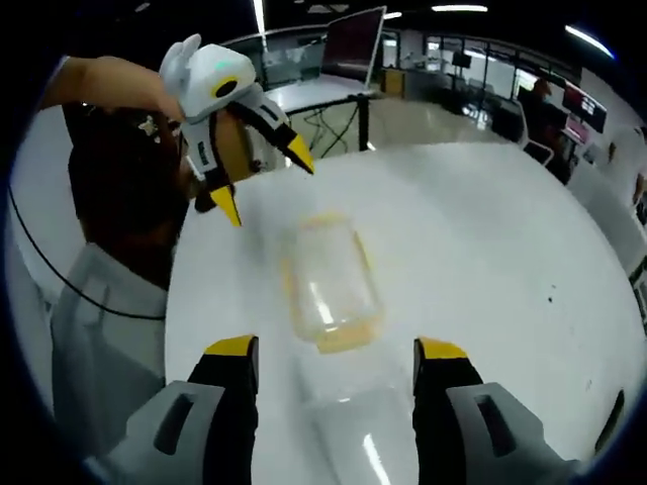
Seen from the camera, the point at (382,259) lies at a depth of 28.6cm.
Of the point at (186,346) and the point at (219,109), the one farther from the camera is the point at (186,346).
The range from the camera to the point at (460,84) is 285.2cm.
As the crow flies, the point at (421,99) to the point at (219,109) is 490.3cm.
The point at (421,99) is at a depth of 350.5cm.
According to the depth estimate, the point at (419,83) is 326.8cm from the camera.
